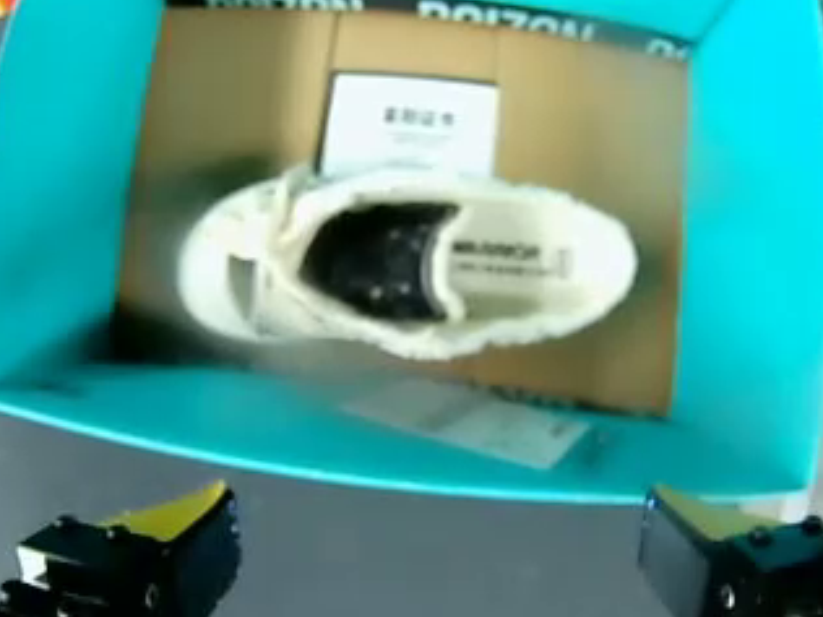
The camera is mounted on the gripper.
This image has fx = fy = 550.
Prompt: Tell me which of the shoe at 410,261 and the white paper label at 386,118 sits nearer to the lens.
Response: The shoe is the nearer one.

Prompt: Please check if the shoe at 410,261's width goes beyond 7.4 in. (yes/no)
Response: No

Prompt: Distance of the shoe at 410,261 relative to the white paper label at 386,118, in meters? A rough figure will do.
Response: That's roughly 0.13 m.

